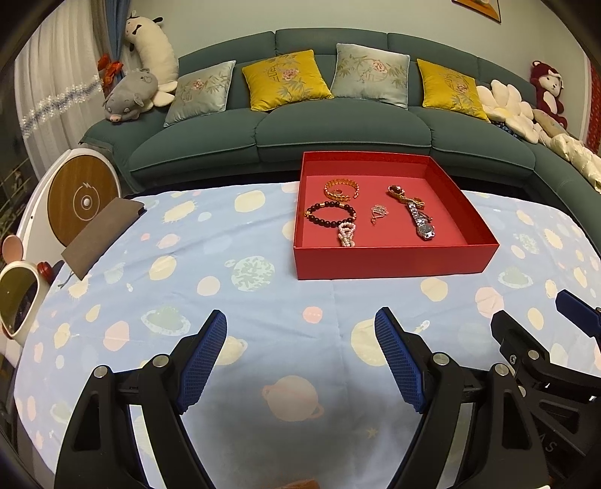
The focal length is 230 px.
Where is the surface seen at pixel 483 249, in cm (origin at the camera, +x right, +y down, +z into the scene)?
(20.4, -0.3, 20.3)

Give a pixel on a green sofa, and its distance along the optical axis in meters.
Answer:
[338, 127], 0.773 meters

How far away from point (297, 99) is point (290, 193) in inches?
34.91

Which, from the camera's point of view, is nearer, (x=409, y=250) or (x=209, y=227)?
(x=409, y=250)

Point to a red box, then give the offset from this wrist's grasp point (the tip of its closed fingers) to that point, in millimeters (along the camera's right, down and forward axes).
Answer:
(390, 259), offset (89, -28, 90)

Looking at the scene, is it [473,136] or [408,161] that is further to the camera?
[473,136]

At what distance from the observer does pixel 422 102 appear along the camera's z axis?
979 mm

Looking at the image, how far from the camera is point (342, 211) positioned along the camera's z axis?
1.090 feet

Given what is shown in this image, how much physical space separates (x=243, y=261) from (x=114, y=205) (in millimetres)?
403

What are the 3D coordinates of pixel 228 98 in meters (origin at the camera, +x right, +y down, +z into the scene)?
(-0.424, -0.889, 1.082)

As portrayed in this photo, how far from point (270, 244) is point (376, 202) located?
0.585 ft

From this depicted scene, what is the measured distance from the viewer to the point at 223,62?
1066 millimetres

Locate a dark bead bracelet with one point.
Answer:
[329,213]

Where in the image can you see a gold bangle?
(341,187)

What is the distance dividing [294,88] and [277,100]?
110 mm

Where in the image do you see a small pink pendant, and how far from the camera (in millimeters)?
(377, 213), 323 millimeters

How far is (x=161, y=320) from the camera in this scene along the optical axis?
0.730 ft

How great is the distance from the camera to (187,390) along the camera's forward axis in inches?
2.37

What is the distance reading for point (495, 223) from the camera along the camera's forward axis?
294 mm

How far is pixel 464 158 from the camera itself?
73.8 centimetres

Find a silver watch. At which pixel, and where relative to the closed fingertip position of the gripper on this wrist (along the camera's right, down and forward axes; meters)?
(421, 221), offset (0.168, -0.078, 0.164)

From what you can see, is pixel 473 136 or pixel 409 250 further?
pixel 473 136

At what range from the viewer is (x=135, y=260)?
295 millimetres
